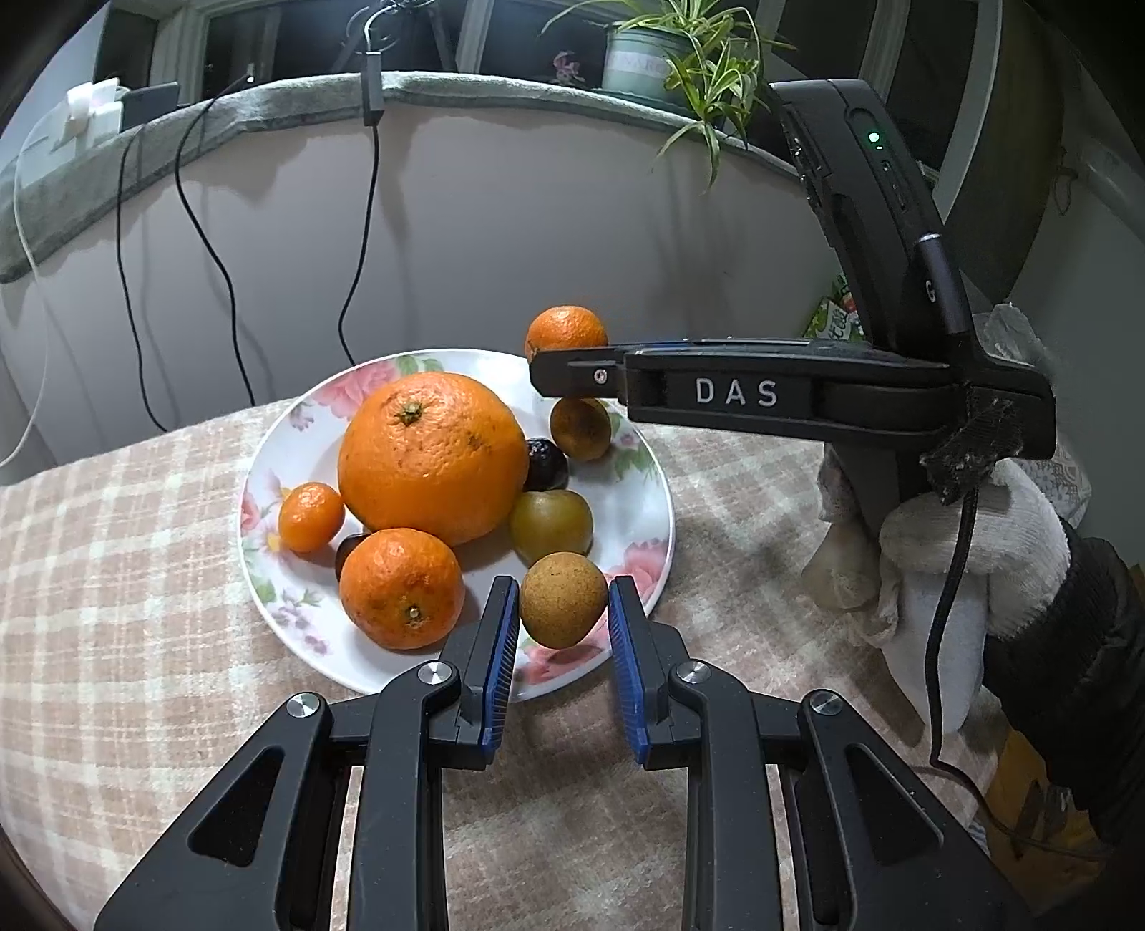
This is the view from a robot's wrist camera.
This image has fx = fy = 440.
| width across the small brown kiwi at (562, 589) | 2.5 cm |
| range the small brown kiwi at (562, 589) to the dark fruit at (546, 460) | 9.0 cm |
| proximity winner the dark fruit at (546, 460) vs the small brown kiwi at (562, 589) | The small brown kiwi |
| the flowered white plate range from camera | 19.3 cm |
